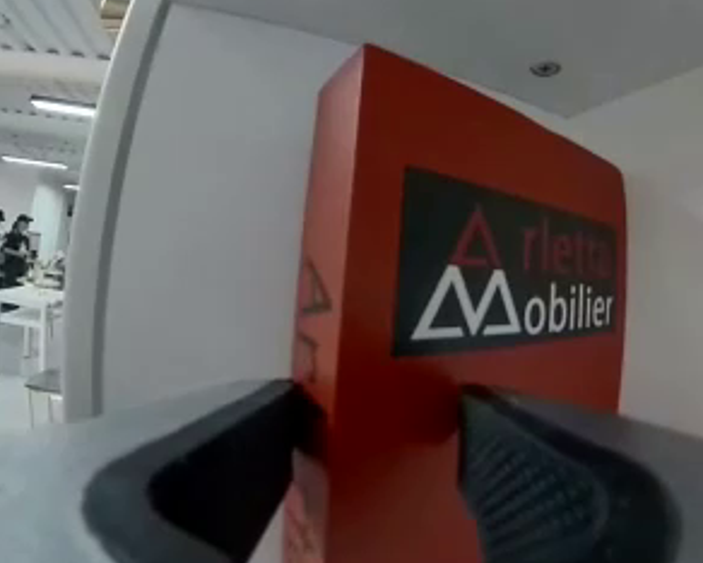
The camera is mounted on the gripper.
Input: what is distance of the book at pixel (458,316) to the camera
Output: 4.3 inches.
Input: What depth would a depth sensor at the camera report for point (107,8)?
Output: 5.4 inches.
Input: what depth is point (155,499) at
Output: 2.0 inches.
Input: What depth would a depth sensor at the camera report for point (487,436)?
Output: 3.4 inches.
